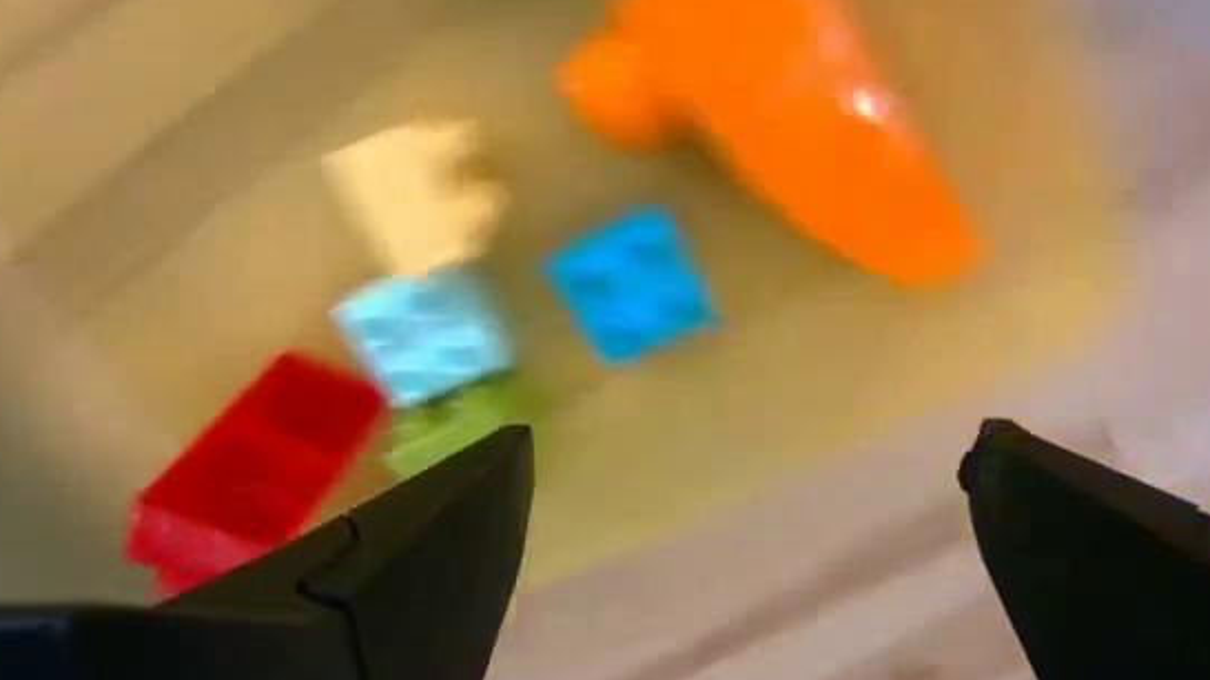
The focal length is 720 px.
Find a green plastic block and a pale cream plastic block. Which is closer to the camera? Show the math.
Green plastic block: pixel (437, 428), depth ≈ 19.0 cm
Pale cream plastic block: pixel (422, 207), depth ≈ 16.2 cm
Compare the depths: 16.2 < 19.0
Closer: pale cream plastic block
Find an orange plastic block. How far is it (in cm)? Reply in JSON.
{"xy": [727, 54], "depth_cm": 15.3}
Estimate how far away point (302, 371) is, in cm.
20.0
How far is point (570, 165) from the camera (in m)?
0.19
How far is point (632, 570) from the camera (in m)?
0.24
